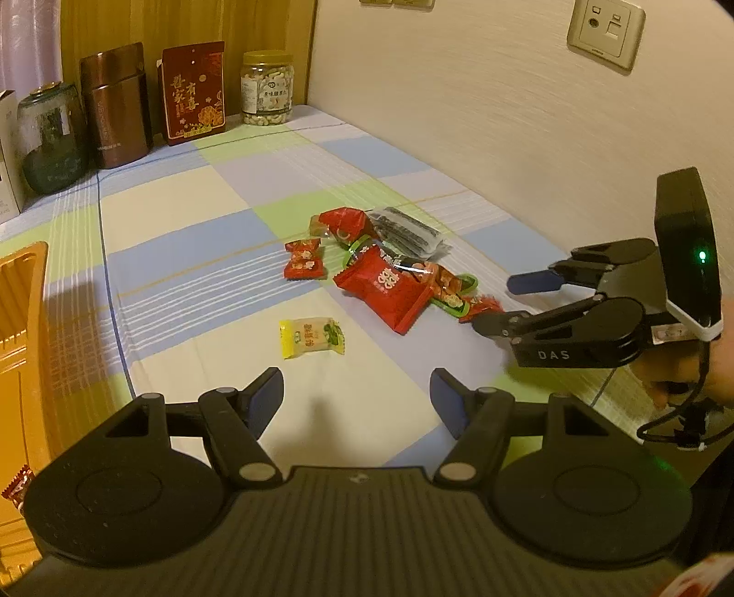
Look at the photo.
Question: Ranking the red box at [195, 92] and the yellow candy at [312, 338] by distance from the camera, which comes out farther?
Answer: I think the red box.

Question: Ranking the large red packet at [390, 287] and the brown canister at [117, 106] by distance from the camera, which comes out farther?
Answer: I think the brown canister.

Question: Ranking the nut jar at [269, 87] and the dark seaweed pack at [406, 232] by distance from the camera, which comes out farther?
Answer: I think the nut jar.

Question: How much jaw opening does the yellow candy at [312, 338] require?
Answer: Probably around 2.4 cm.

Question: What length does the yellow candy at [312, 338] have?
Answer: around 4.5 cm

